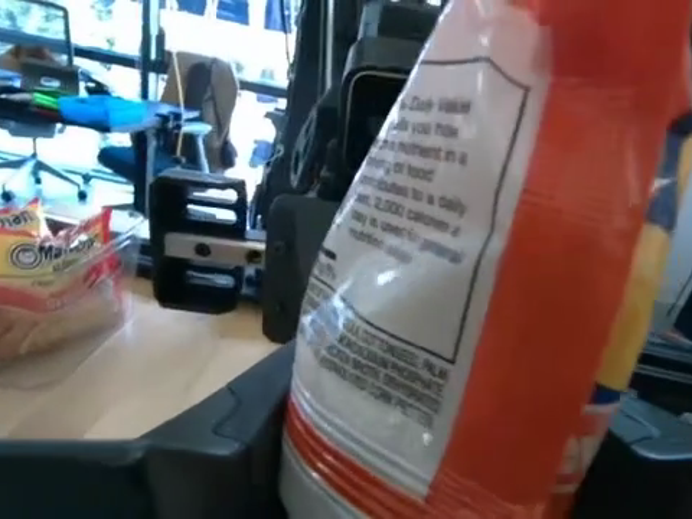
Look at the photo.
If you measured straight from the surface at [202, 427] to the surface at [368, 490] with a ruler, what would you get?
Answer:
1 in
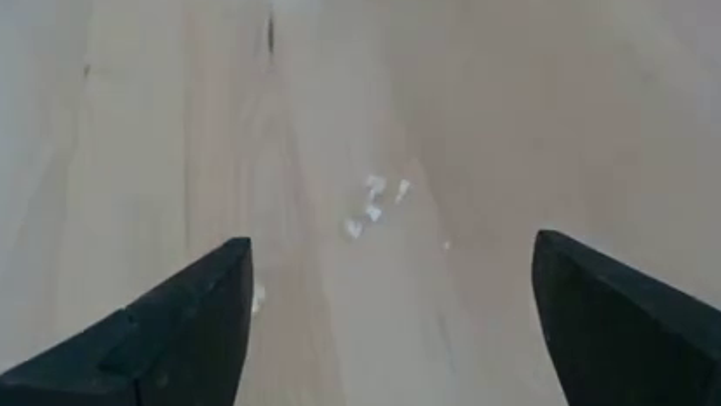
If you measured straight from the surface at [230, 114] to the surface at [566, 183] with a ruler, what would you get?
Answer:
5 in
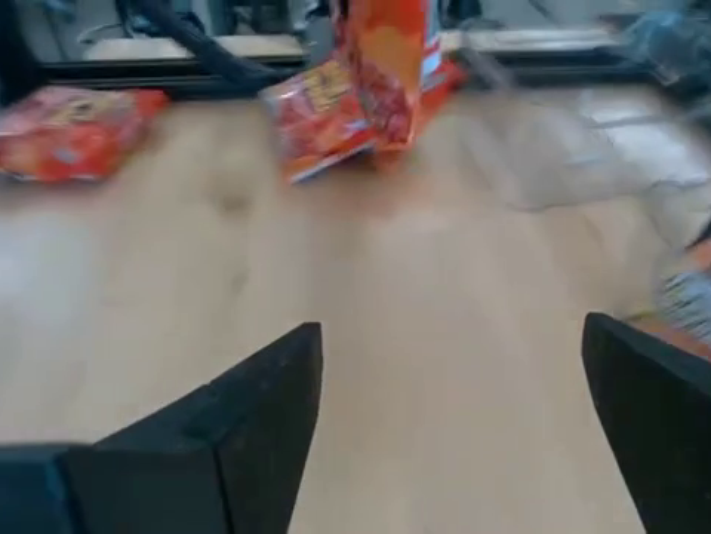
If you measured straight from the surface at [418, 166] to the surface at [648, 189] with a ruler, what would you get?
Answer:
9 in
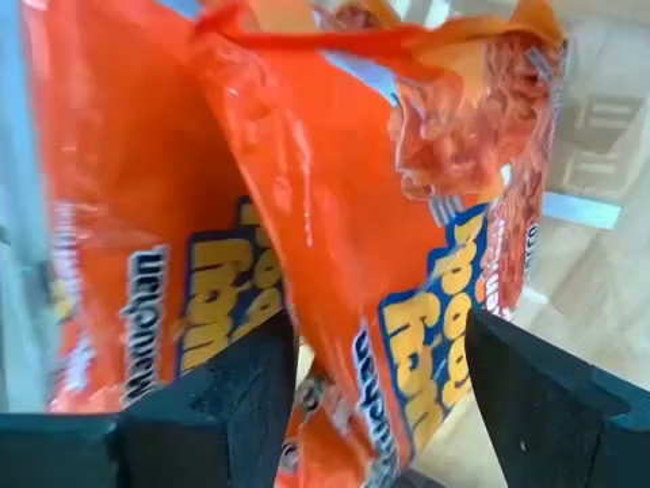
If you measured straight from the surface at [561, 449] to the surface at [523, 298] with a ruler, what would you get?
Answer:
5 in
